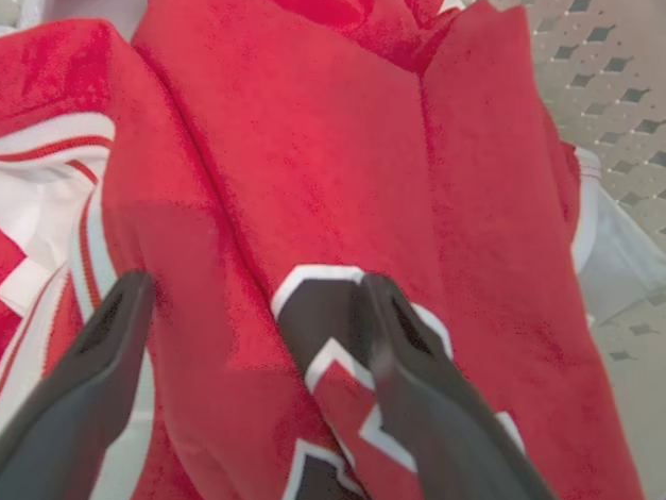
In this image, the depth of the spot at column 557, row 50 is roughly 22 centimetres.
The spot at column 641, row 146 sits 21 centimetres from the camera.
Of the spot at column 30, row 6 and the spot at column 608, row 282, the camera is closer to the spot at column 30, row 6.
